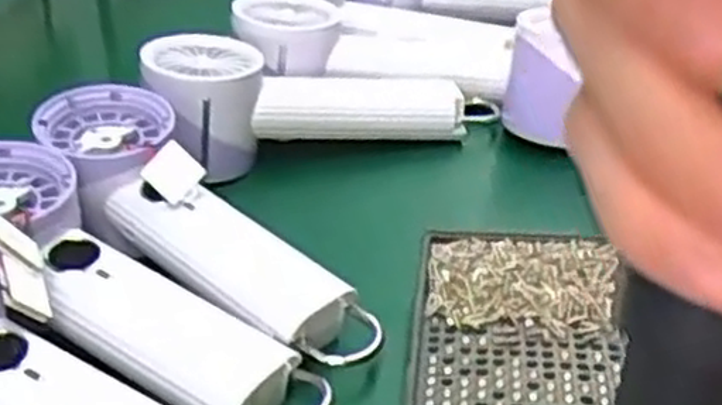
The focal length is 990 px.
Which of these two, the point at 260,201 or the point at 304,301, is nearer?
the point at 304,301

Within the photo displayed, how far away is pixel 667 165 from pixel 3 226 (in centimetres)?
27.9

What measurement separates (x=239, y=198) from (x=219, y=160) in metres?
0.023

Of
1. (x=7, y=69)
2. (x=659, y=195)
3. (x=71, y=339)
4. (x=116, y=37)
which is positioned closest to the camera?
(x=659, y=195)

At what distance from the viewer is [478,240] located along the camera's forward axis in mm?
420

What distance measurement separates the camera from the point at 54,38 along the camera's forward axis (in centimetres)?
166.9

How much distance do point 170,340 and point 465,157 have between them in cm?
23.9

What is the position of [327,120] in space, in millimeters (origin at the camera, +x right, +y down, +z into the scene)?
(-18, -44, 535)

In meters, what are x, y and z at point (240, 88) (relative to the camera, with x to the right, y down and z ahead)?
(-0.061, -0.058, 0.502)

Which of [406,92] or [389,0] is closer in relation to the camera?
[406,92]

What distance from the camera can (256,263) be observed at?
40.5cm

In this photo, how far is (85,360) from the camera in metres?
0.346

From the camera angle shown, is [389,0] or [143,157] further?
[389,0]

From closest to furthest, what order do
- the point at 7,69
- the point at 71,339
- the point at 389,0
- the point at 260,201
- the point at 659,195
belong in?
the point at 659,195, the point at 71,339, the point at 260,201, the point at 389,0, the point at 7,69

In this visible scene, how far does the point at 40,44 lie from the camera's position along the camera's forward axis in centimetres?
160.5

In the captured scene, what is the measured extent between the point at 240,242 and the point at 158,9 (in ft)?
5.245

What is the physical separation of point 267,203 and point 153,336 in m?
0.165

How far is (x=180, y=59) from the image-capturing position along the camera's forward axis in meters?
0.515

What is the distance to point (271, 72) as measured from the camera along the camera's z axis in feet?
1.811

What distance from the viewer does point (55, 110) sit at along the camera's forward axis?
0.457m

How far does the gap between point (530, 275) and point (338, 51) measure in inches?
8.60

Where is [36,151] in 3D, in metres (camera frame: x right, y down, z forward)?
(-0.140, -0.022, 0.422)

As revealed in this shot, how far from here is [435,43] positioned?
0.615 metres
